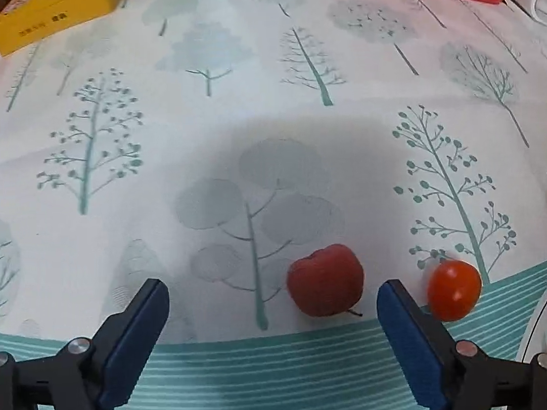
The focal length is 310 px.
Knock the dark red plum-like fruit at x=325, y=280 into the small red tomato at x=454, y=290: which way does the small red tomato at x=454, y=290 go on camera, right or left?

right

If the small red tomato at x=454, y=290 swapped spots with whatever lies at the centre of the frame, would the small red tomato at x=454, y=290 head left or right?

left

